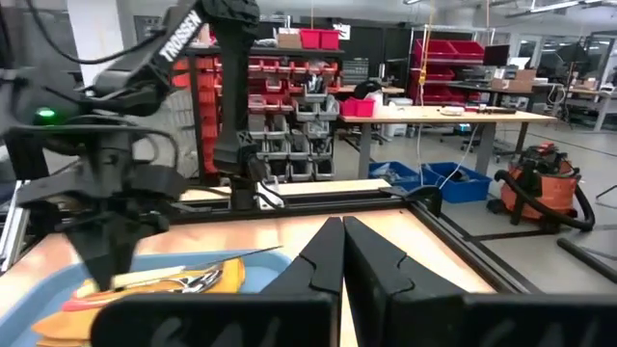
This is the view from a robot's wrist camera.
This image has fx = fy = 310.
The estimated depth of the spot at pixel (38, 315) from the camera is thirty-nine centimetres.
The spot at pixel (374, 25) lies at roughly four hundred forty-five centimetres from the camera.
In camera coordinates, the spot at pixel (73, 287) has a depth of forty-three centimetres.
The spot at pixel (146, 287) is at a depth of forty-three centimetres.
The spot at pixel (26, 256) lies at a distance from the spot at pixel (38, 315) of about eighteen centimetres.
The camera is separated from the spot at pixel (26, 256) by fifty-one centimetres.
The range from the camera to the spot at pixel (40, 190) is twenty-eight centimetres.
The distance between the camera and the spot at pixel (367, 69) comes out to four hundred fifty-seven centimetres.
